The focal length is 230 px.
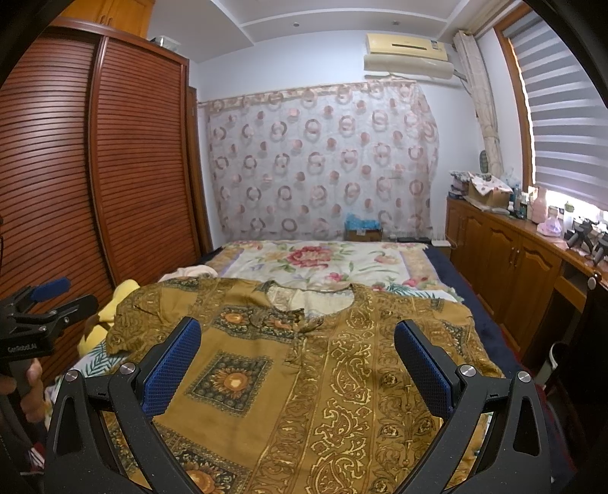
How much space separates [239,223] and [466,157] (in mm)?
2450

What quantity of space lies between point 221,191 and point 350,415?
2.418 m

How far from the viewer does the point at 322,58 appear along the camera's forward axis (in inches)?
65.78

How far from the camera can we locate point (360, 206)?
2.123m

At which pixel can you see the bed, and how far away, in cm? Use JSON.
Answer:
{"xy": [334, 262], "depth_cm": 131.1}

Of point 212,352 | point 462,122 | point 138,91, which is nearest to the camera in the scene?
point 212,352

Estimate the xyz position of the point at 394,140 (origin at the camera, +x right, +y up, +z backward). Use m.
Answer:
(0.884, 1.019, -1.834)

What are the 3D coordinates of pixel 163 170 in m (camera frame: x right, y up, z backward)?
(-0.750, 0.457, -1.100)

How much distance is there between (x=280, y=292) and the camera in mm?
484

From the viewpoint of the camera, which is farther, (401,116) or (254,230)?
(254,230)

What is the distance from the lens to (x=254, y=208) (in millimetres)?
2320

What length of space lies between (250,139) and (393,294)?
83.86 inches

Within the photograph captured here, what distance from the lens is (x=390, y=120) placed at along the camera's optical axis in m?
1.777

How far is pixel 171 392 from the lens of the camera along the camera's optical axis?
0.235 feet

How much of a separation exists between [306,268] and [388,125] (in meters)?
1.563

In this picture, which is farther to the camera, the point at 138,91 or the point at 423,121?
the point at 423,121

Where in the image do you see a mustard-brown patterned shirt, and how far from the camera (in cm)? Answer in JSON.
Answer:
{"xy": [323, 360], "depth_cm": 29.7}

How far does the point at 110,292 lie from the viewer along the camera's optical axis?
2.558ft

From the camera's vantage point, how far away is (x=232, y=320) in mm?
399
